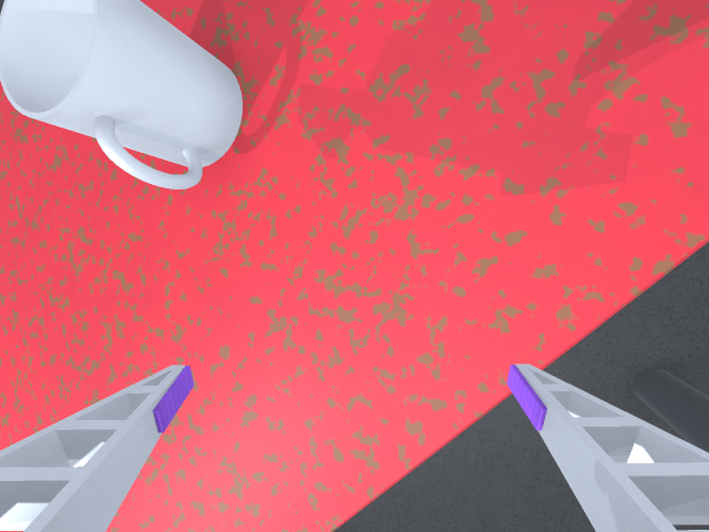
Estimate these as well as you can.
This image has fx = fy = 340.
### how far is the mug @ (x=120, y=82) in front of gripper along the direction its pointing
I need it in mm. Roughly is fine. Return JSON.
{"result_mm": 125}

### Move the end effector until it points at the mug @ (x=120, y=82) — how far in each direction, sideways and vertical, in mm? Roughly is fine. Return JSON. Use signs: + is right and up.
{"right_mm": -129, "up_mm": 100}

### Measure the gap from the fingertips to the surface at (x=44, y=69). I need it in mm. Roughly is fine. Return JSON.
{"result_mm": 285}

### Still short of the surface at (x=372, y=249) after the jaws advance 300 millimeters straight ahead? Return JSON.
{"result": false}

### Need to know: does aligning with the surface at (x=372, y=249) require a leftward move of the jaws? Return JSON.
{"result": false}

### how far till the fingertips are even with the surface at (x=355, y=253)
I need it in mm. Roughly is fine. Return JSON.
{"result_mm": 140}

